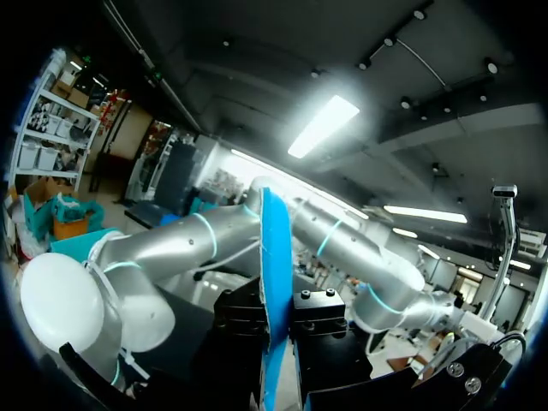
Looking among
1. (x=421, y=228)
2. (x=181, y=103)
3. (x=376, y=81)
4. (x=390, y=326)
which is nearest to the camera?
(x=390, y=326)

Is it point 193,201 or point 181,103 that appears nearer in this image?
point 193,201

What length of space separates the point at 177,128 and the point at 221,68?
276.3cm

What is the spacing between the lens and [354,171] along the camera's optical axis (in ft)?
13.577

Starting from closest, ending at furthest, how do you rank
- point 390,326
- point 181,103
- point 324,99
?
point 390,326 → point 324,99 → point 181,103

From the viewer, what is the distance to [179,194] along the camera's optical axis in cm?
183.5

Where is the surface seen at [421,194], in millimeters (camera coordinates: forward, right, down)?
(3066, 3122, -349)

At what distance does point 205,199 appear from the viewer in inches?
84.21

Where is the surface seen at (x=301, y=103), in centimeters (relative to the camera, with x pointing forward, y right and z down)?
(268.1, 38.2, -182.9)

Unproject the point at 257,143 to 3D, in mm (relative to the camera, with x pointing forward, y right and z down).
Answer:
(4886, -627, -1913)

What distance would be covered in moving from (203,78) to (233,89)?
79.0cm

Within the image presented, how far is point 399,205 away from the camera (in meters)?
3.838

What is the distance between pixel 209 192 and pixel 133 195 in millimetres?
3331

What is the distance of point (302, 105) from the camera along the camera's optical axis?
2729mm

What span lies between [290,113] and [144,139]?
3.934 m

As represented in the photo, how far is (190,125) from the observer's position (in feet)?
14.948

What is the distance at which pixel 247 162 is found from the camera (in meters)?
4.990

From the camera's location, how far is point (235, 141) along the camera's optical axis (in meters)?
4.858

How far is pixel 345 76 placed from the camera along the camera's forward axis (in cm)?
174.9

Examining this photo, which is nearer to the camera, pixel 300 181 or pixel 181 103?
pixel 181 103

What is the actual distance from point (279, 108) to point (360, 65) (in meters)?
1.932

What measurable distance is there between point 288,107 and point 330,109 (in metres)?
1.595
